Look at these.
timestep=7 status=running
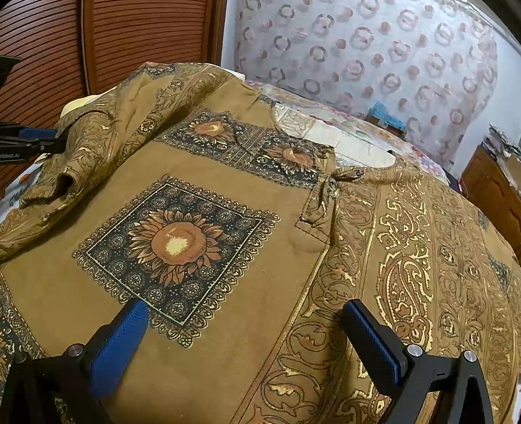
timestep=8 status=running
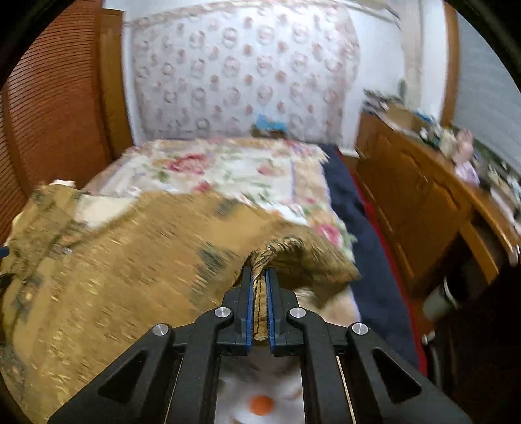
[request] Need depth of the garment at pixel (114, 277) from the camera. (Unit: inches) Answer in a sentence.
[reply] In camera coordinates, the garment at pixel (114, 277) has a depth of 7.5 inches.
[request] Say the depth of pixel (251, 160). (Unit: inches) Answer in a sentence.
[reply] Seen from the camera, pixel (251, 160) lies at a depth of 41.6 inches.
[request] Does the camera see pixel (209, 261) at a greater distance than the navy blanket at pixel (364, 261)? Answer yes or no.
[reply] no
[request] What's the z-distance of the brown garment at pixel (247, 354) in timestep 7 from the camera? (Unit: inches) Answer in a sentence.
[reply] From the lens, the brown garment at pixel (247, 354) in timestep 7 is about 4.0 inches away.
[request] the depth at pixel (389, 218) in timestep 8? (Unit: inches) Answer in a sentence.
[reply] The camera is separated from pixel (389, 218) in timestep 8 by 49.1 inches.
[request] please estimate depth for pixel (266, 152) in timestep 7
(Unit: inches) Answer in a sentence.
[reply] Relative to the camera, pixel (266, 152) in timestep 7 sits at a depth of 9.3 inches.
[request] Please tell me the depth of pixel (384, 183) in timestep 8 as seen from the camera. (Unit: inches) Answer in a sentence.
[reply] From where the picture was taken, pixel (384, 183) in timestep 8 is about 52.4 inches away.
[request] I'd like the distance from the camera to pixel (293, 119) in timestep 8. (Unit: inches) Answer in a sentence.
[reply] Along the camera's viewing axis, pixel (293, 119) in timestep 8 is 69.0 inches out.
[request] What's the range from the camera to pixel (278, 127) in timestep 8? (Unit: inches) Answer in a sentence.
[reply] The distance from the camera to pixel (278, 127) in timestep 8 comes out to 66.9 inches.
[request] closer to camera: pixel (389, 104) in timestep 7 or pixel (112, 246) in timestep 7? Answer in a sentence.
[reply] Between pixel (389, 104) in timestep 7 and pixel (112, 246) in timestep 7, the one more in the foreground is pixel (112, 246) in timestep 7.
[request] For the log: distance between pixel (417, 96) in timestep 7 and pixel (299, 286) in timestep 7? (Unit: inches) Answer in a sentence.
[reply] The straight-line distance between pixel (417, 96) in timestep 7 and pixel (299, 286) in timestep 7 is 81.3 inches.
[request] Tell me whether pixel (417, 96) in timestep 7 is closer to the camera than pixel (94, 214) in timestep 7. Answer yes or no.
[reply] no
